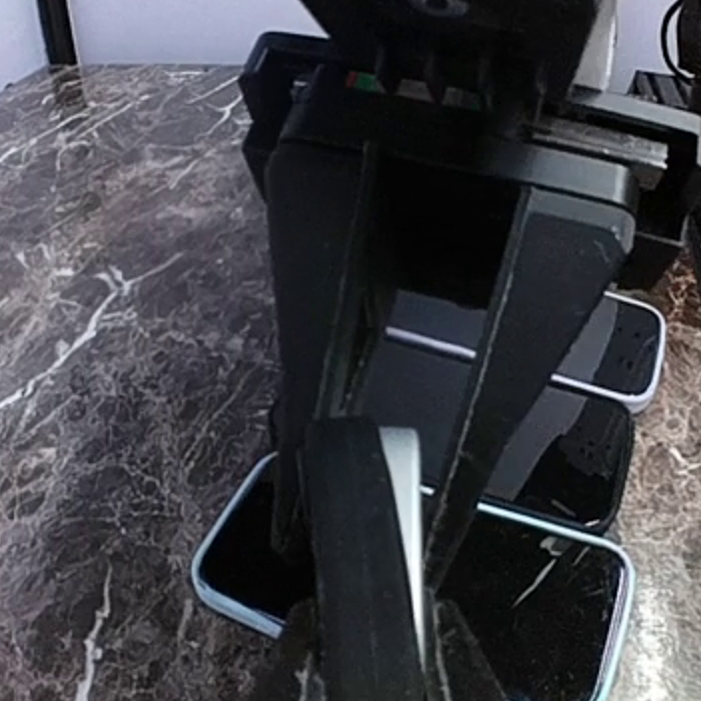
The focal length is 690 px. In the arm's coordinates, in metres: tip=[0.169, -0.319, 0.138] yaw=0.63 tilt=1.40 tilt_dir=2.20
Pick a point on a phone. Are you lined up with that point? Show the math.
Phone: pixel (542, 592)
Going straight down, the gripper lands at: (375, 629)
Gap right in the picture ≈ 0.059 m
Gap up in the picture ≈ 0.069 m
Picture right, in the arm's axes = (cos(yaw), sin(yaw)) = (cos(0.63), sin(0.63)) = (0.808, 0.589)
Picture up, in the arm's axes = (-sin(yaw), cos(yaw)) = (-0.589, 0.808)
Move = gap right · picture right + gap up · picture up = 0.059 · (0.808, 0.589) + 0.069 · (-0.589, 0.808) = (0.007, 0.091) m
Target = tip + move = (0.169, -0.319) + (0.007, 0.091) = (0.176, -0.228) m
Distance to move = √(0.007² + 0.091²) = 0.091 m
Lined up (within 0.02 m)? 0.091 ≥ 0.02, so no
